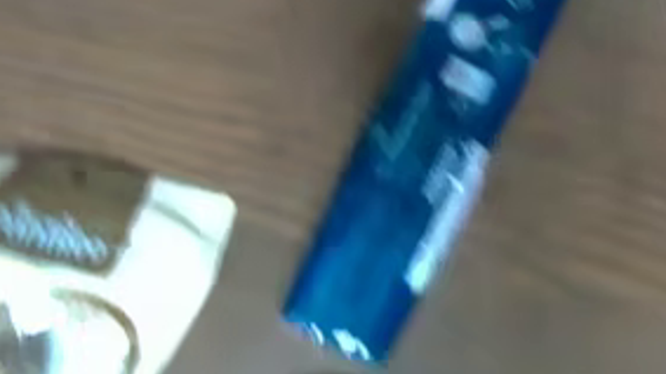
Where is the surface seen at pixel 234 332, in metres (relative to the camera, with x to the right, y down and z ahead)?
(-0.050, 0.076, 0.405)

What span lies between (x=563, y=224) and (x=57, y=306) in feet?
0.855

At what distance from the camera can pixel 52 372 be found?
0.381 metres

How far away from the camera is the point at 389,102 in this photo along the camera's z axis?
0.355m

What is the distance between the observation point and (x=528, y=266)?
404mm

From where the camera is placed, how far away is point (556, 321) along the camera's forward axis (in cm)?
39.7

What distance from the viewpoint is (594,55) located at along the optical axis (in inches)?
16.82

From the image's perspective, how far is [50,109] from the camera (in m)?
0.437

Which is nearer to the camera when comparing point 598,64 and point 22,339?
point 22,339

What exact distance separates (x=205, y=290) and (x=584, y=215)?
0.683ft

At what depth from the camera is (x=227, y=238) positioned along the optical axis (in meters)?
0.416

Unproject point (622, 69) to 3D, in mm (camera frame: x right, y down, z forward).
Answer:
(167, -68, 425)

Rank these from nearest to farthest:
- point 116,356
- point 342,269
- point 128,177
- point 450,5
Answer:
point 342,269
point 450,5
point 116,356
point 128,177

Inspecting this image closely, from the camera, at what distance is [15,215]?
1.273 feet

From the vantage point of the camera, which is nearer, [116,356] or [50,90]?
[116,356]

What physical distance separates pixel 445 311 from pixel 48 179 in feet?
0.722

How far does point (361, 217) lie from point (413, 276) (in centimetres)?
3.5

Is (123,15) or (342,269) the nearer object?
(342,269)

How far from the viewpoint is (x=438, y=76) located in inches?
13.90

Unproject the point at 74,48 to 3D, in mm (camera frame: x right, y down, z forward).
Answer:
(-140, -76, 444)

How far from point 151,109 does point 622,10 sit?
0.895 feet

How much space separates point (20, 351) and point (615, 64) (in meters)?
0.346

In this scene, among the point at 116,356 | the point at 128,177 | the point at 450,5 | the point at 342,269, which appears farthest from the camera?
the point at 128,177
